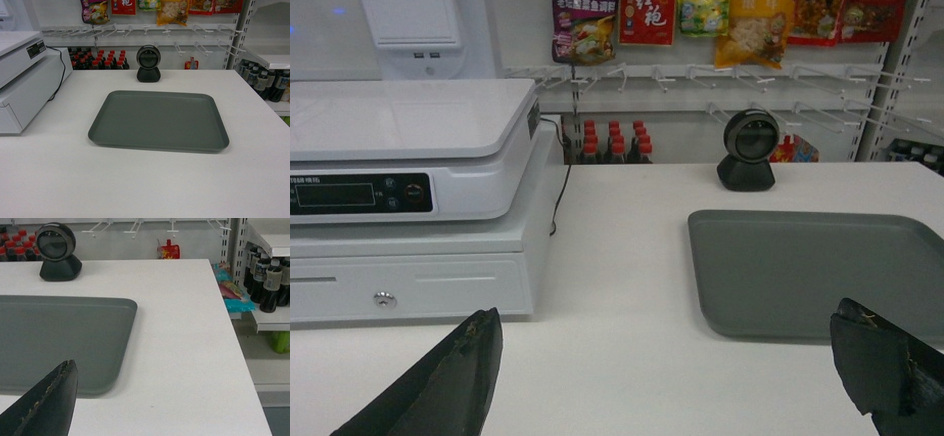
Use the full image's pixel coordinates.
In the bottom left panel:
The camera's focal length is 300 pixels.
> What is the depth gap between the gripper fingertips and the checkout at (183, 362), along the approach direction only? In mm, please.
Around 279 millimeters forward.
